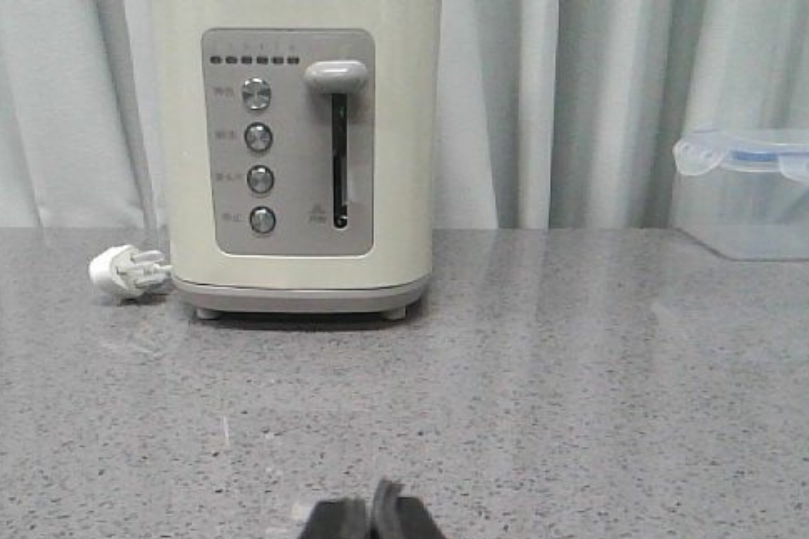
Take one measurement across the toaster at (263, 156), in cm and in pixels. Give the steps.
Physical span ≈ 13.8 cm
Edge pixels: (163, 153), (430, 163)
Apparent span = √((430 - 163)² + (163 - 153)²) = 267 px
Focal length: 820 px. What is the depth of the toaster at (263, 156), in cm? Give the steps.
Distance from the camera = focal length × physical span / apparent span = 820 × 13.8 / 267 = 42.4 cm
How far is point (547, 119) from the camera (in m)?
0.660
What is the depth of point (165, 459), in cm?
32.1
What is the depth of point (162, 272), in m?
0.497
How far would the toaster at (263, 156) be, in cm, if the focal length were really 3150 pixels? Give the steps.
Distance from the camera = focal length × physical span / apparent span = 3150 × 13.8 / 267 = 162.8 cm
